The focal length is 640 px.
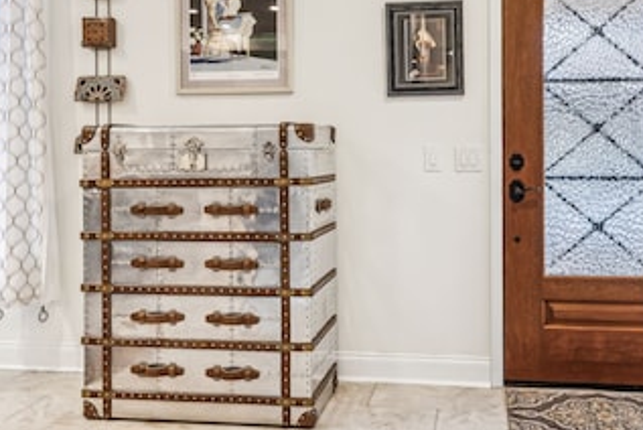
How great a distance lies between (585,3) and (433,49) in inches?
28.8

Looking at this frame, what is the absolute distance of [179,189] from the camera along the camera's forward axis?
2791 mm

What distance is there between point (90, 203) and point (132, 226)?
20 centimetres

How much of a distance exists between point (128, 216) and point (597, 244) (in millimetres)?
2077

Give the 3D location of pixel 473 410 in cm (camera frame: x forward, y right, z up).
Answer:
(281, 66, -83)

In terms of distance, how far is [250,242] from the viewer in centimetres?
275

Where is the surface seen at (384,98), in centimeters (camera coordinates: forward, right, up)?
(304, 31, 56)

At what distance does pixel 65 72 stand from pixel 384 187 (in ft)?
5.67

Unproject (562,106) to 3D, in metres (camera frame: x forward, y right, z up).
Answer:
(2.83, 1.12, 0.50)

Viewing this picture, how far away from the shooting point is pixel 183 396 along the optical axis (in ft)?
9.41

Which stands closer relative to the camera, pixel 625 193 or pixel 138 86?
pixel 625 193

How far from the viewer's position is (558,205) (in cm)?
289

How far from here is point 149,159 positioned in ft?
9.19

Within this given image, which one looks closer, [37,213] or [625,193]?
[625,193]

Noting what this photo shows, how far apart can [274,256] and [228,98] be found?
36.8 inches

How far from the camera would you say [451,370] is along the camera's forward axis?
311cm

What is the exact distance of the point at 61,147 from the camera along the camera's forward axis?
136 inches

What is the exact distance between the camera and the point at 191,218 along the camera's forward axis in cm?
280

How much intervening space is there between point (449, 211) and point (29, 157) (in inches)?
81.6

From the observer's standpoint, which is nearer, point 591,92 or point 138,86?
point 591,92

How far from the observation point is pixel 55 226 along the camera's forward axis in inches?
137
